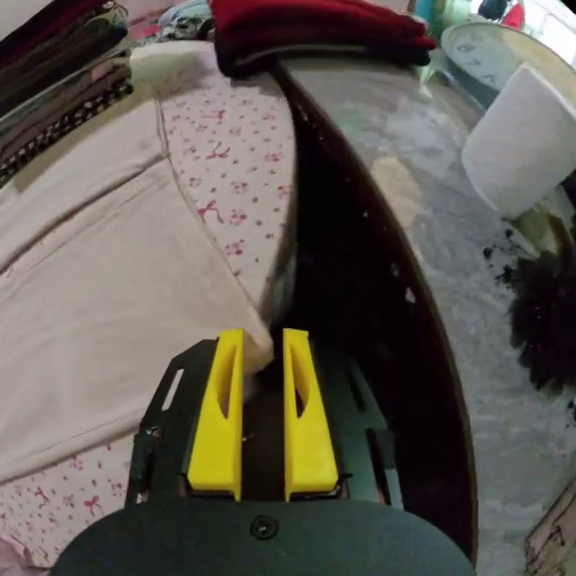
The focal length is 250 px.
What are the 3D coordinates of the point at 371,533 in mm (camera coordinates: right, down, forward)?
(20, 51, 35)

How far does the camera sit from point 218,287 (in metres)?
0.217

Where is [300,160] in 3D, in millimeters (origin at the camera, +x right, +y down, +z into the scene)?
(18, -153, 287)

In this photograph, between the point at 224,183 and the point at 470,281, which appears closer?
the point at 470,281

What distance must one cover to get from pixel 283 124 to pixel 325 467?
1.165 ft

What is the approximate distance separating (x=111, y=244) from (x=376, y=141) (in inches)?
11.99

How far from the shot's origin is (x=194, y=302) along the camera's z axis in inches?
8.32

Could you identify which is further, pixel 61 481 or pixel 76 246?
pixel 76 246

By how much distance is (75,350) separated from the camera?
19.0 centimetres

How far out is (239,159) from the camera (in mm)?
272

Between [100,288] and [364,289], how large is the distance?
275mm

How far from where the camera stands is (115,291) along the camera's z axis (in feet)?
0.700

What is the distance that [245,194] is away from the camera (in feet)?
0.831

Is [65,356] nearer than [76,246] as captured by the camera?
Yes

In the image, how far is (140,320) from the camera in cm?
20.4

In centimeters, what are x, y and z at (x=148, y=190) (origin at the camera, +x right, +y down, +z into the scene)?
(-15.9, -12.1, 25.8)

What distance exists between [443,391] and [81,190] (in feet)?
1.597

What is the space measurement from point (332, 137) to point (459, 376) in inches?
10.81

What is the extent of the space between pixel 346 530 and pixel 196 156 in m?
0.342

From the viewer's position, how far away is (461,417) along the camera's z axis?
0.164 meters

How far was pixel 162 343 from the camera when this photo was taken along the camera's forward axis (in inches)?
7.77
